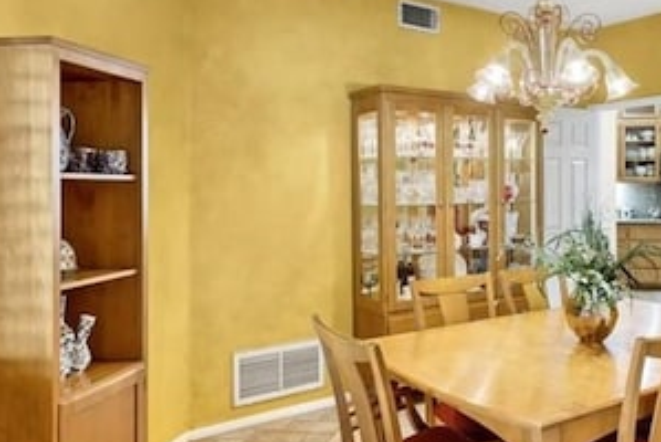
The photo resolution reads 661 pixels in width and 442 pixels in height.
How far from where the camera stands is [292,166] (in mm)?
3970

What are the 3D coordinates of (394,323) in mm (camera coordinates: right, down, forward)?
(441, 658, 3972)

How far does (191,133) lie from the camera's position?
370 cm

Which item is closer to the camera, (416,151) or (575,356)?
(575,356)

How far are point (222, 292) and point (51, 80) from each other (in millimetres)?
1905

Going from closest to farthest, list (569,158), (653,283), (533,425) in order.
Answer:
(533,425) < (569,158) < (653,283)

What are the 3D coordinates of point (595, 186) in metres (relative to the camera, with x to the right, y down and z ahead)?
(2.37, -0.31, 5.12)

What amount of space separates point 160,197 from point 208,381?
3.67 feet

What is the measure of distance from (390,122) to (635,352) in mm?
2560

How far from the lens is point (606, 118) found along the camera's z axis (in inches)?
199

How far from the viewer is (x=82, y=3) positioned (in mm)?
2967

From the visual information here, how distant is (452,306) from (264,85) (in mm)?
1791

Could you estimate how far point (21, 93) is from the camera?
84.6 inches

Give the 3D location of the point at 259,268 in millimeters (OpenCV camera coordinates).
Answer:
(-388, 284, 3905)

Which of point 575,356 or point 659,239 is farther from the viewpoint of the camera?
point 659,239

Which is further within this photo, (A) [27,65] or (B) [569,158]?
(B) [569,158]

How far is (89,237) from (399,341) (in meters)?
1.31

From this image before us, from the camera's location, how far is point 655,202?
304 inches

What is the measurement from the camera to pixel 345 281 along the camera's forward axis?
4.17 metres

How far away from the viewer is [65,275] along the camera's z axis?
2.47 m

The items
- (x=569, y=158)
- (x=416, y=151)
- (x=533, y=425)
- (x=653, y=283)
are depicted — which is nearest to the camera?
(x=533, y=425)

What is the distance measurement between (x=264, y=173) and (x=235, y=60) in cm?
68

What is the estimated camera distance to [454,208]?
13.8 ft
